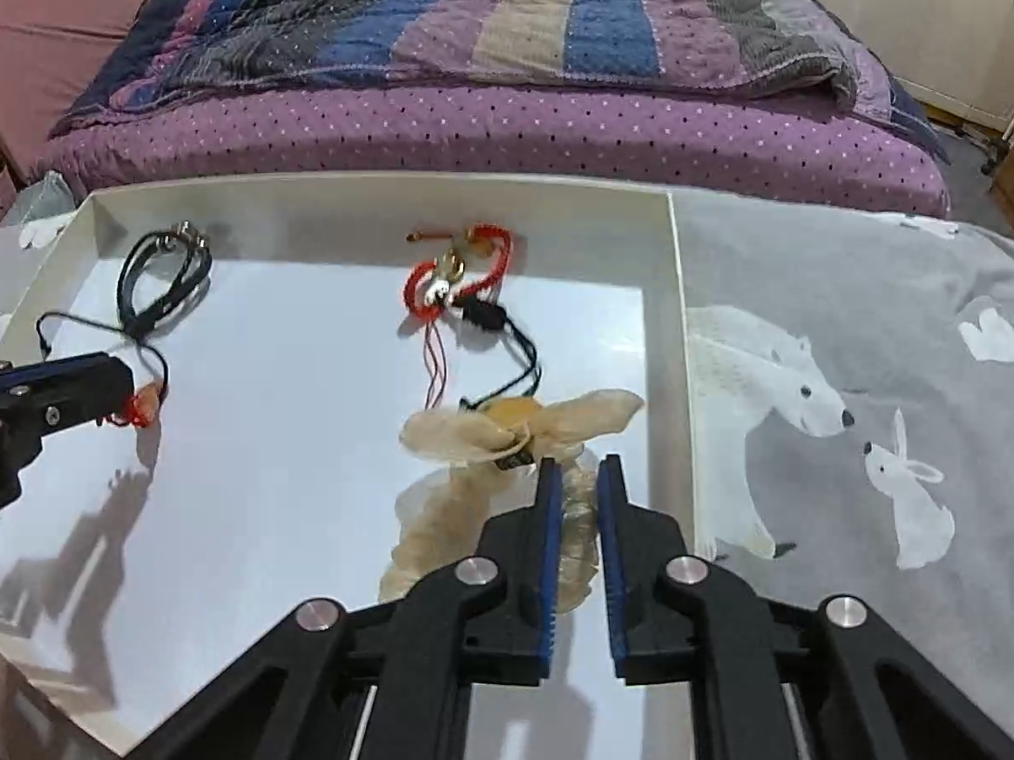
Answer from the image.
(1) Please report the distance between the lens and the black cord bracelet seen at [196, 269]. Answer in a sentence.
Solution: The black cord bracelet seen at [196, 269] sits about 195 mm away.
